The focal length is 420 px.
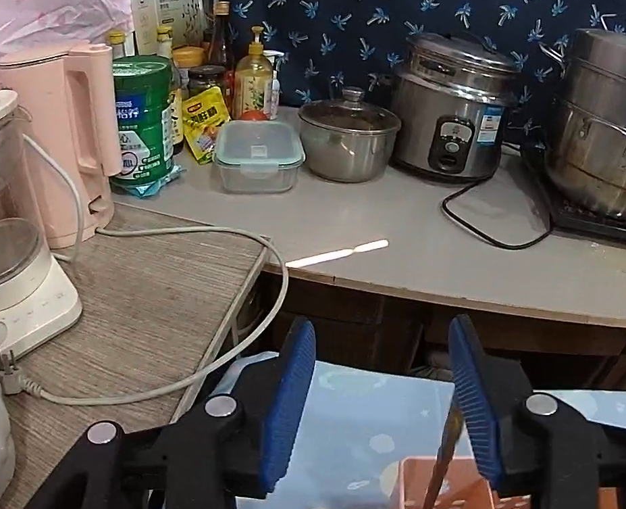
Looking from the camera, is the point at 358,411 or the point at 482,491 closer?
the point at 482,491

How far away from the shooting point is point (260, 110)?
84.1 cm

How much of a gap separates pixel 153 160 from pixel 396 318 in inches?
18.24

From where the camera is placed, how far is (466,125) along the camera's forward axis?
0.672m

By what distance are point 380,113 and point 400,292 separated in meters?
0.355

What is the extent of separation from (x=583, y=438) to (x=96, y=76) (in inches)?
18.93

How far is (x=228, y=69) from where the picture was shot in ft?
2.737

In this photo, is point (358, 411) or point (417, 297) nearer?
point (358, 411)

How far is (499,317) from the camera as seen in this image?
0.631 metres

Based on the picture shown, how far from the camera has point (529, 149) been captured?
0.886 m

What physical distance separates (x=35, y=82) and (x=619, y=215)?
36.18 inches

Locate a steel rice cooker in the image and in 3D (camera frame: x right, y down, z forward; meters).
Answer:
(454, 117), at (0.244, -0.239, 0.670)

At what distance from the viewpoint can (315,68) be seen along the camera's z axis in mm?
1000

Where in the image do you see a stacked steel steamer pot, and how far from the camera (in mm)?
[622, 117], 512 mm

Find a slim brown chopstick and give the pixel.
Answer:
[440, 469]

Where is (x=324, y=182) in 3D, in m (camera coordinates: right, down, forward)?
(0.019, -0.126, 0.728)

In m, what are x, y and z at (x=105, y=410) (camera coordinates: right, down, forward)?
(-0.184, 0.136, 0.311)

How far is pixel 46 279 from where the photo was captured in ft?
1.282

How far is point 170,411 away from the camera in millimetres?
322

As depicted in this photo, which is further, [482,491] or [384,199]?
[384,199]

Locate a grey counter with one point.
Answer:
(447, 246)
